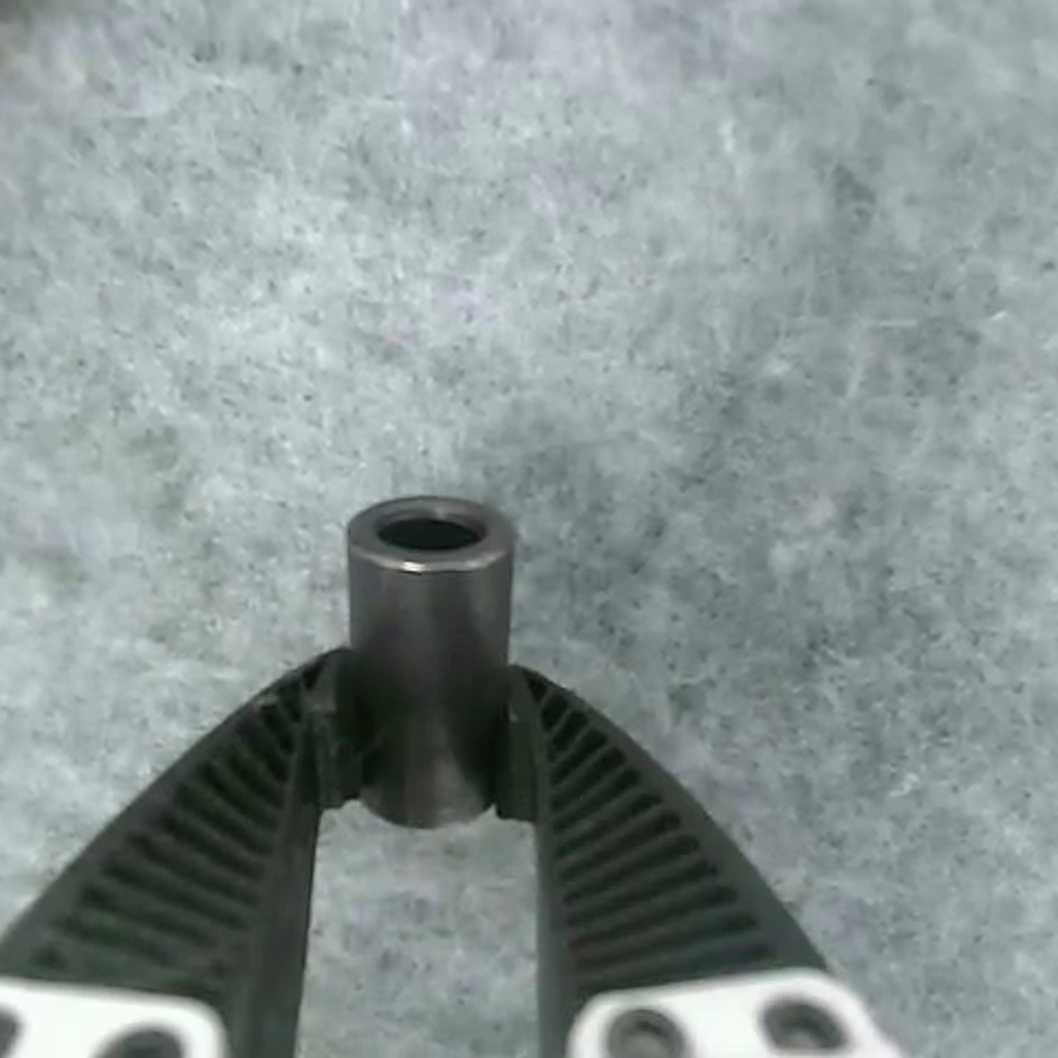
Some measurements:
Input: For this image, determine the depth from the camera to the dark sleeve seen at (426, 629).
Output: roughly 11.2 centimeters
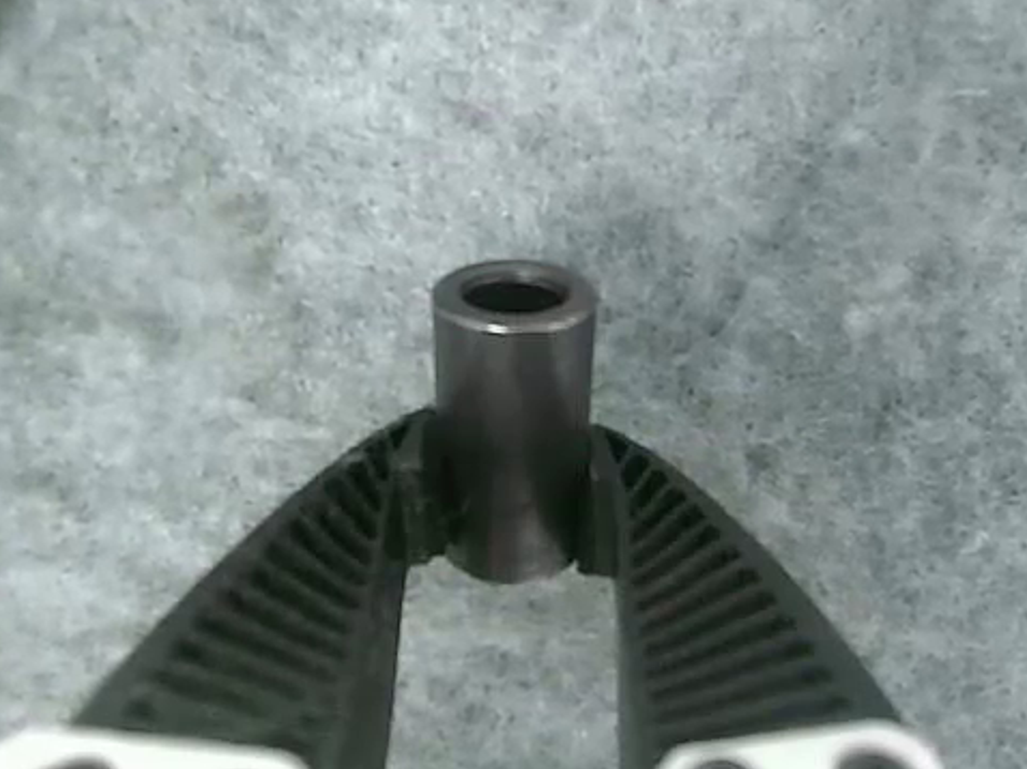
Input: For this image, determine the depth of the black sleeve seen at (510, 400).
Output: roughly 11.3 centimeters
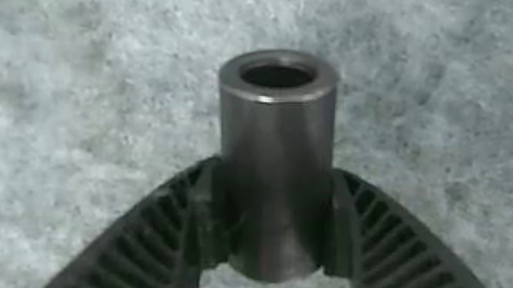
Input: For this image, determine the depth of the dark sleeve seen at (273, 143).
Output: roughly 11.2 centimeters
